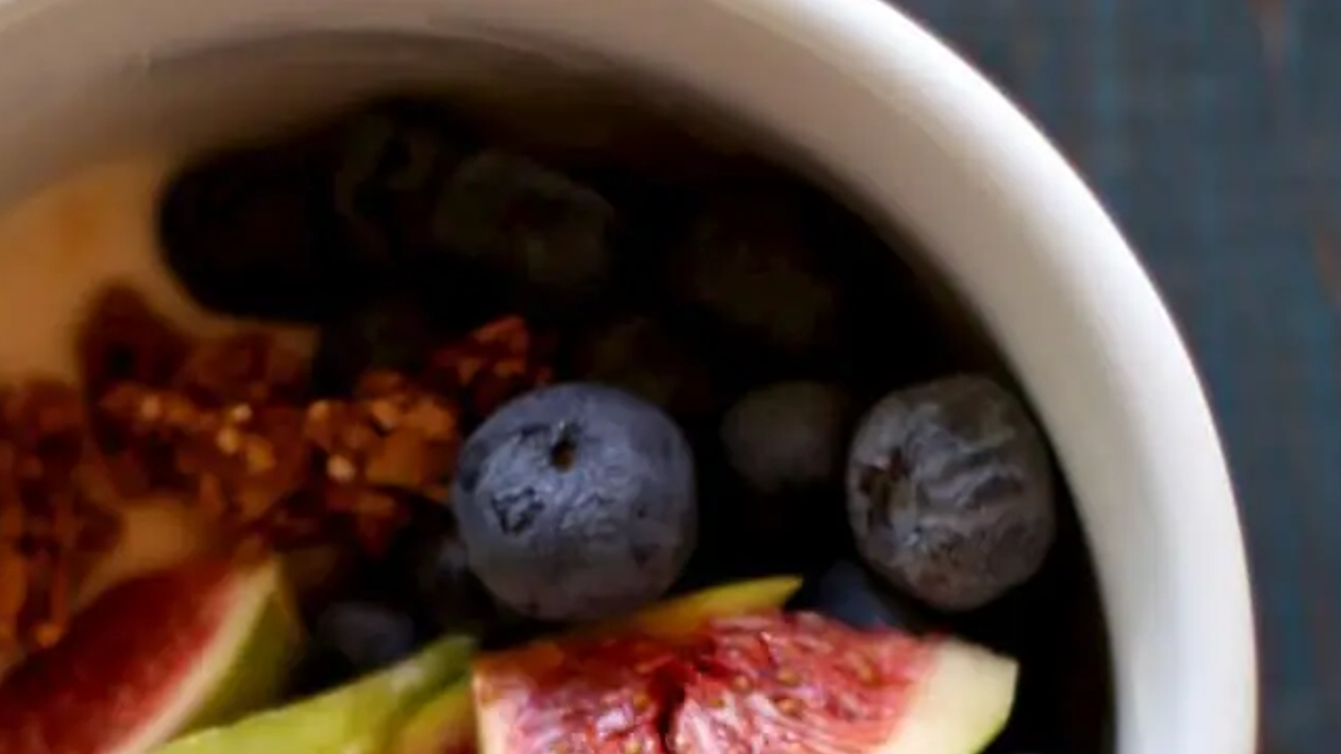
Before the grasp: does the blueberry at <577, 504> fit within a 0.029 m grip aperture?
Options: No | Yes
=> Yes
